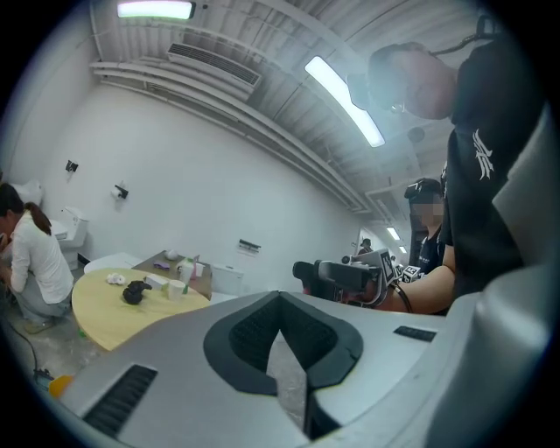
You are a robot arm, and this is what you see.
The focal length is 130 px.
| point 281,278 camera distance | 2.0 m |
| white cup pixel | 178,290 |
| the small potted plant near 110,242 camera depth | no small potted plant in view |
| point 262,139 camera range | 1.8 m |
